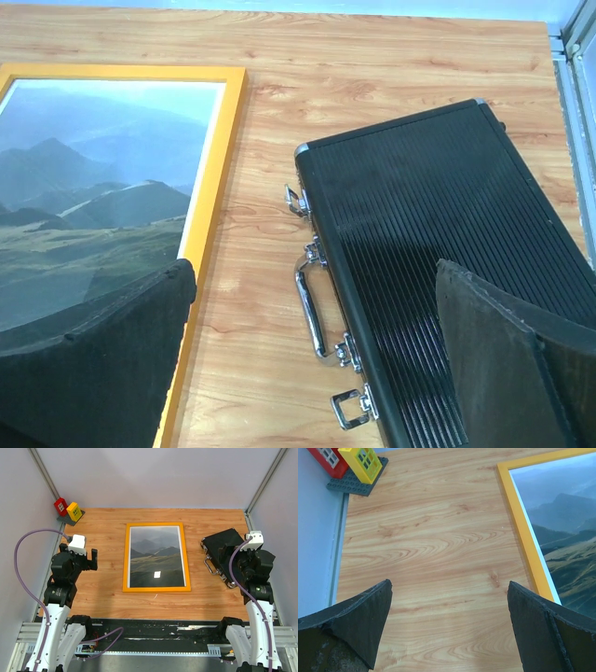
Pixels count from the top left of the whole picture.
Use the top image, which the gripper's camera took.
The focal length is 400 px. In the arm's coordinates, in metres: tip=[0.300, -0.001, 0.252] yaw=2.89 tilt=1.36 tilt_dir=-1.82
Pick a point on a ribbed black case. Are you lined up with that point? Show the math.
Ribbed black case: pixel (440, 205)
Where the gripper would land if lowered vertically: (330, 362)
Offset right in the image ≈ 0.097 m
Offset up in the image ≈ 0.123 m
Image right, in the arm's axes = (cos(yaw), sin(yaw)) = (cos(2.89), sin(2.89)) = (-0.969, 0.249)
Image up, in the arm's axes = (-sin(yaw), cos(yaw)) = (-0.249, -0.969)
Move = offset right × image right + offset up × image up = 0.097 × (-0.969, 0.249) + 0.123 × (-0.249, -0.969) = (-0.125, -0.095) m
Goal = tip + move = (0.300, -0.001) + (-0.125, -0.095) = (0.175, -0.096) m
Length of the move = √((-0.125)² + (-0.095)²) = 0.157 m
Lined up (within 0.02 m)? 0.157 ≥ 0.02, so no
